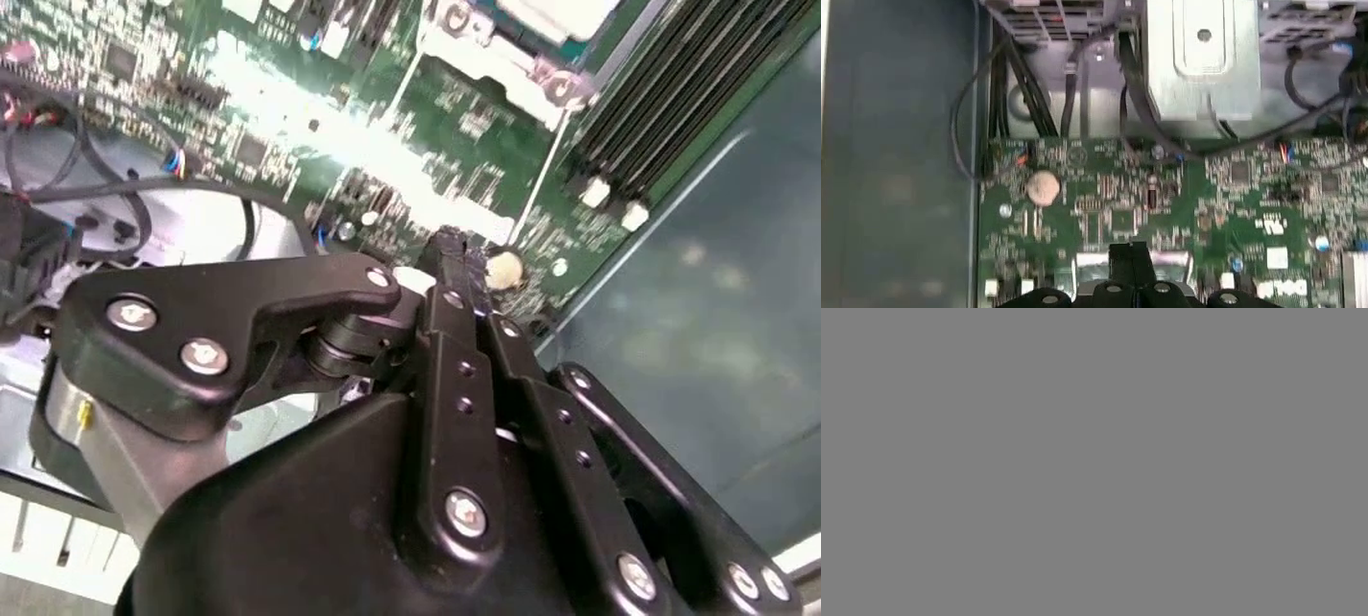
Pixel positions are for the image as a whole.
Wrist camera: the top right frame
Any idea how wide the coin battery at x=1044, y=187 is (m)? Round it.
0.02 metres
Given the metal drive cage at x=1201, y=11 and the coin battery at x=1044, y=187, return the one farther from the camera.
the coin battery
